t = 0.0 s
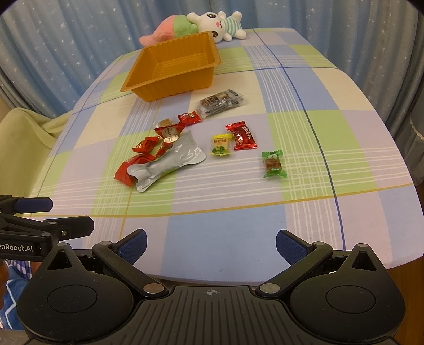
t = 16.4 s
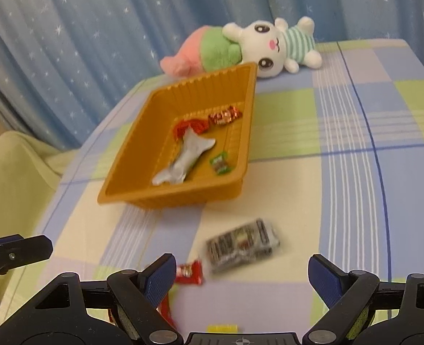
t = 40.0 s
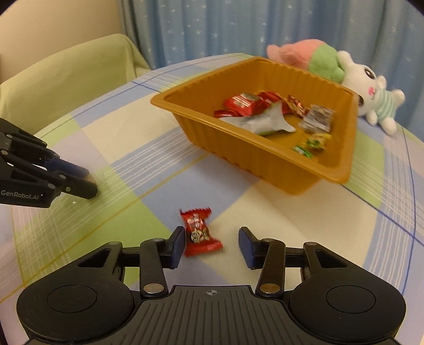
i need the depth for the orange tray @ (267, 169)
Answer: about 7.3 inches
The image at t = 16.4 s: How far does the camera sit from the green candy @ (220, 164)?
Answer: about 14.6 inches
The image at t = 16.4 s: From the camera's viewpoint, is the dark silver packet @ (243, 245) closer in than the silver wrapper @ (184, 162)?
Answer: yes
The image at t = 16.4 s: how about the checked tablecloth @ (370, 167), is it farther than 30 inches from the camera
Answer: no
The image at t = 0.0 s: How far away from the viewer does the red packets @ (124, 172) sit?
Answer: about 11.2 inches
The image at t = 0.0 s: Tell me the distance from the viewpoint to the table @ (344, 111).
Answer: about 11.6 inches
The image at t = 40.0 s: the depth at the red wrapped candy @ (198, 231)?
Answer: about 6.2 inches
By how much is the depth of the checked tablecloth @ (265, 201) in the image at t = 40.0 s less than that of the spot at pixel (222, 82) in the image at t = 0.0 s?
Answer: 8.2 inches
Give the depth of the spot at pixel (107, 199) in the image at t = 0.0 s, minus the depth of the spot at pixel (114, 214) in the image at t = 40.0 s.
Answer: 4.3 inches
